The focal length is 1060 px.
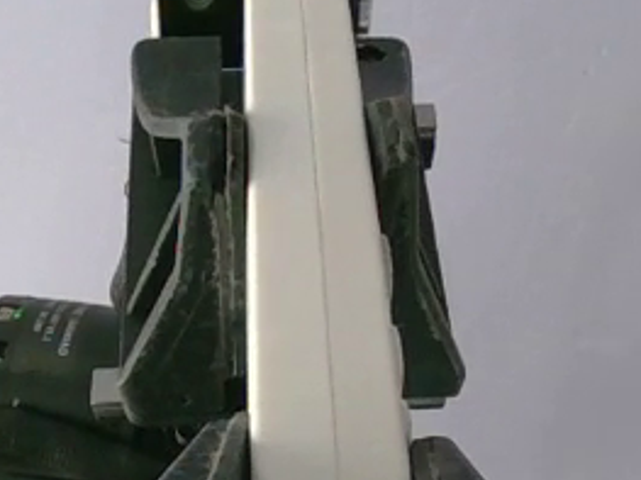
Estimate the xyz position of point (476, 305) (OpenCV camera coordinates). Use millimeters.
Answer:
(108, 46, 722)

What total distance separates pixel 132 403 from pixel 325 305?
91mm

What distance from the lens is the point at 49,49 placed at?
0.69m

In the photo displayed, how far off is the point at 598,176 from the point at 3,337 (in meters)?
0.48

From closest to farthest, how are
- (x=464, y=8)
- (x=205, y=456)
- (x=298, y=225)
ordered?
1. (x=205, y=456)
2. (x=298, y=225)
3. (x=464, y=8)

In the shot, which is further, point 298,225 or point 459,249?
point 459,249

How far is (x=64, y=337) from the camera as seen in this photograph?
32.3 centimetres

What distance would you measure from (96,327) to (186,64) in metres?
0.10

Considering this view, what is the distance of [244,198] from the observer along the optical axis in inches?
6.45

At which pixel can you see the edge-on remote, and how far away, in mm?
(320, 354), 135 mm

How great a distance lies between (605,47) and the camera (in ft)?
2.28

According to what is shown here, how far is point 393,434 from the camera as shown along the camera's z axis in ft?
0.41

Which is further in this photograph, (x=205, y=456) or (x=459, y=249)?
(x=459, y=249)

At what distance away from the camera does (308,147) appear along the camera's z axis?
0.541 ft

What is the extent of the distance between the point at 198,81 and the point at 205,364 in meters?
0.08

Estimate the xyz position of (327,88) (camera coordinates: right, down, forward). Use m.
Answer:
(0.001, -0.024, 0.175)

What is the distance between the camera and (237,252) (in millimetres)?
173

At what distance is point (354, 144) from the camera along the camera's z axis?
16.4cm
